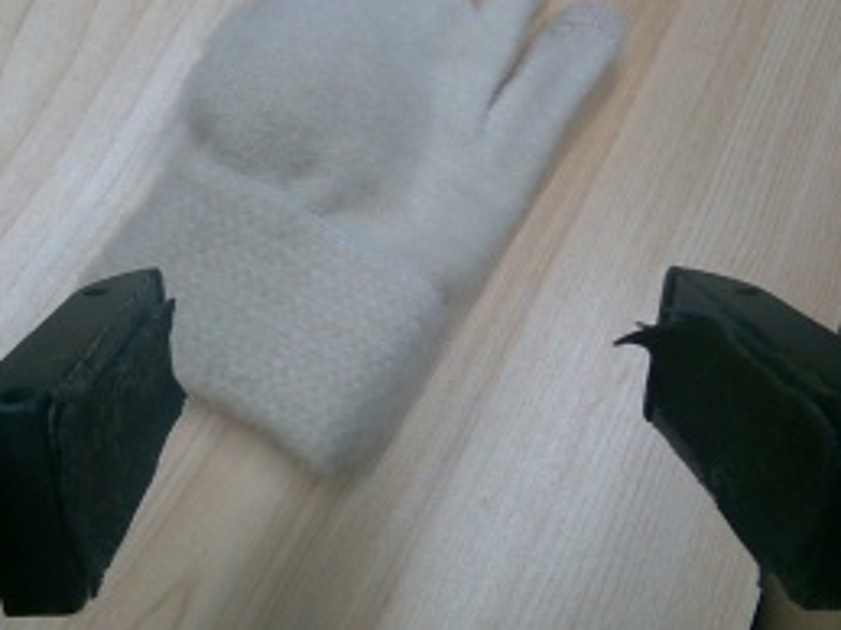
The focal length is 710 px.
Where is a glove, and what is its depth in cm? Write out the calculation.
Pixel: (368, 128)
Edges: (195, 67), (505, 244)
Span in the image = sqrt((505 - 195)^2 + (244 - 67)^2) = 357 px
Physical span: about 9.0 cm
Distance from the camera = focal length * physical span / span in the image = 710 * 9.0 / 357 = 17.9 cm
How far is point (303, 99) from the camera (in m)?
0.165
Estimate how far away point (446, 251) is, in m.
0.178
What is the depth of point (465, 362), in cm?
17.8
